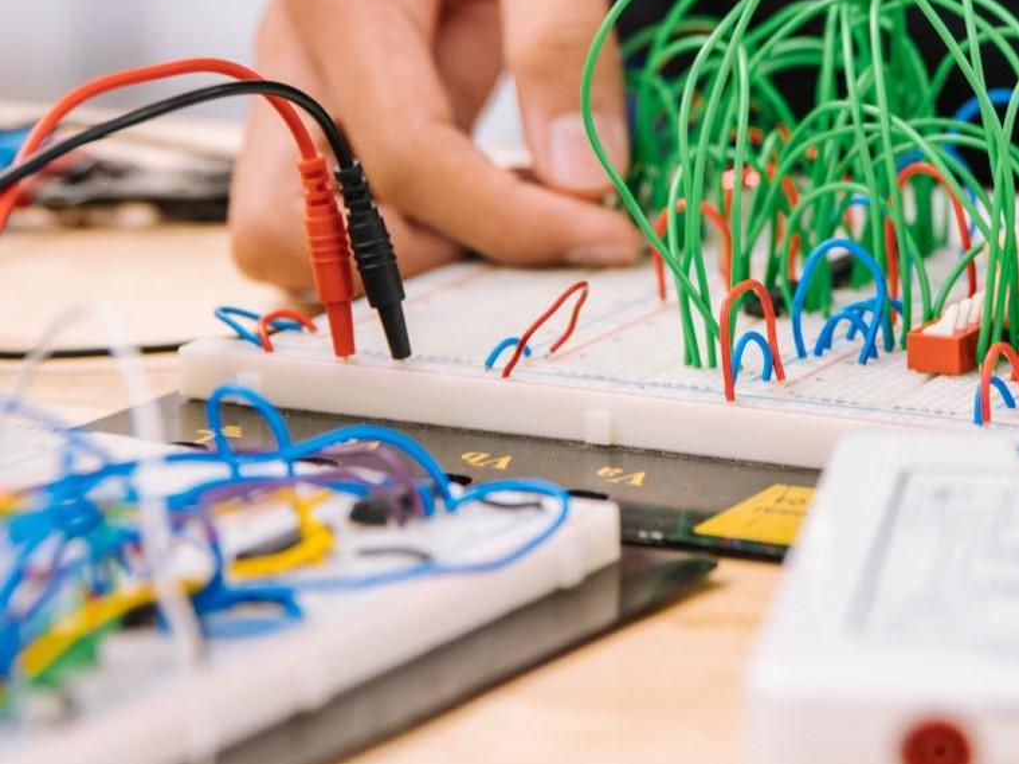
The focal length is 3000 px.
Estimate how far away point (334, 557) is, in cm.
42.0
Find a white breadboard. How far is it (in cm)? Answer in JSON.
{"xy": [619, 375], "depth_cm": 50.4}
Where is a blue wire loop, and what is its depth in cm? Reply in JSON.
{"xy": [873, 301], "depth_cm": 52.2}
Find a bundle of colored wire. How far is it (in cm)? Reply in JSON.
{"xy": [839, 126], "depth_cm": 56.2}
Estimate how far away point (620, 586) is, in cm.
43.5
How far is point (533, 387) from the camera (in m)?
0.498
